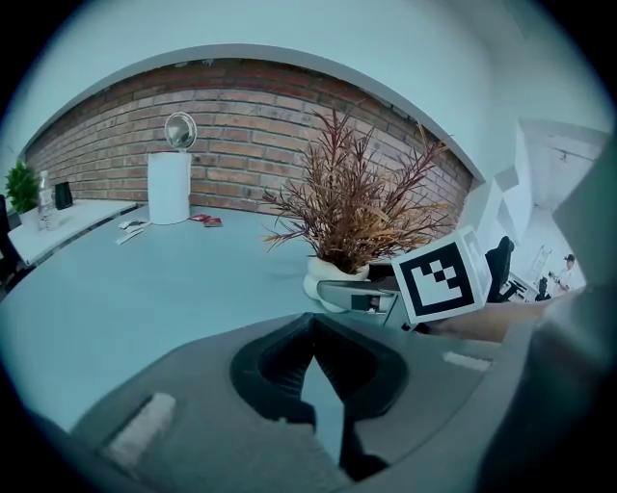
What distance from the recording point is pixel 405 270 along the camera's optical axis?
11.4 cm

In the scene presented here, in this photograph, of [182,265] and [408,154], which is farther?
[408,154]

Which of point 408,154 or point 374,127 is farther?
point 408,154

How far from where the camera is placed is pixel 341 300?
0.562ft

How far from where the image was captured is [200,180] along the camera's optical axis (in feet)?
1.664

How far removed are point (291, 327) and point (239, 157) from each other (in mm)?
651

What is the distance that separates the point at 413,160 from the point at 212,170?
99.8 cm

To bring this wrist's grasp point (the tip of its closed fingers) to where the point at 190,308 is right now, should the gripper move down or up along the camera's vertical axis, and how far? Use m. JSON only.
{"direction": "down", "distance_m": 0.037}

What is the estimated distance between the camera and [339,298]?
6.80 inches

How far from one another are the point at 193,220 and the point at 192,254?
0.748 ft

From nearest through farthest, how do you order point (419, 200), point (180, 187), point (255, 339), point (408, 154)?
point (255, 339) → point (180, 187) → point (408, 154) → point (419, 200)

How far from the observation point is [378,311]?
0.493ft

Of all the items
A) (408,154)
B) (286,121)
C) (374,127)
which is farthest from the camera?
(408,154)

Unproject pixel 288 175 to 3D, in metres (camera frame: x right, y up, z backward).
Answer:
(-0.089, 0.293, -0.580)

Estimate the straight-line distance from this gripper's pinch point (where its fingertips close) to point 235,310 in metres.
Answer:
0.143

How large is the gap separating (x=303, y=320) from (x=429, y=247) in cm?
11.4

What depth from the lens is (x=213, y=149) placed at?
469mm

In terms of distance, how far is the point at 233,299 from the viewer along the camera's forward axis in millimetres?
200

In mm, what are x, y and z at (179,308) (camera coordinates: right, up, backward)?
(-183, -90, -154)

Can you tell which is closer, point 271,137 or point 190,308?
point 190,308

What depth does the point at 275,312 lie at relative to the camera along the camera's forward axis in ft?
0.657

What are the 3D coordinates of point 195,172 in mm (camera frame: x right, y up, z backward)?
(-488, 307, -488)

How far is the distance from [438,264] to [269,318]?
20.7 centimetres

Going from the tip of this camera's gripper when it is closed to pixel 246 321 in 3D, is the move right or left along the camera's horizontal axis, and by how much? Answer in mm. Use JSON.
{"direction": "left", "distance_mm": 94}

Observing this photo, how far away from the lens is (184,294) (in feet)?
0.583

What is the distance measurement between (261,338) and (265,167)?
0.626 metres

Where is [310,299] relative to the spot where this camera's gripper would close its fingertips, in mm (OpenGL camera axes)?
(-6, -41, -129)
